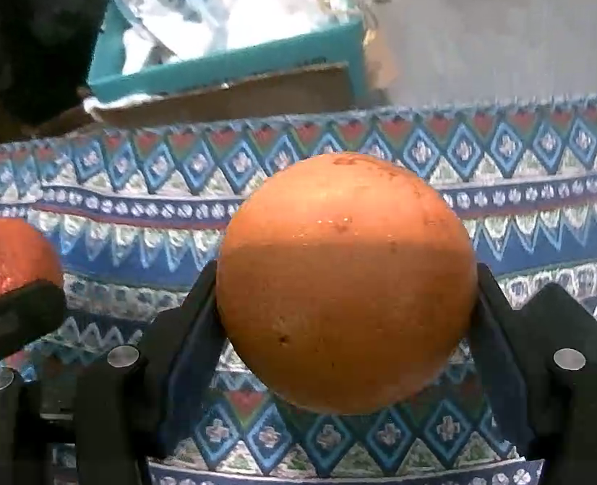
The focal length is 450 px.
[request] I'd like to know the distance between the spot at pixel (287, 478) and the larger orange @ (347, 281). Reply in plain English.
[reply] I get 218 millimetres.
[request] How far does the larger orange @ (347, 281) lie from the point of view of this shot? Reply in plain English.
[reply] I'd estimate 84 millimetres.
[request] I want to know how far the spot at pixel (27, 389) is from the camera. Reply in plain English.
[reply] I'd say 75 millimetres.
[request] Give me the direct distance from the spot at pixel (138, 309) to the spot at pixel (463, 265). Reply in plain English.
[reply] About 275 millimetres.
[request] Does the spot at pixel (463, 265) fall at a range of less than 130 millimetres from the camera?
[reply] Yes.
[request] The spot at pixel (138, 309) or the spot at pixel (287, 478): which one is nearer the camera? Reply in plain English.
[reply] the spot at pixel (287, 478)
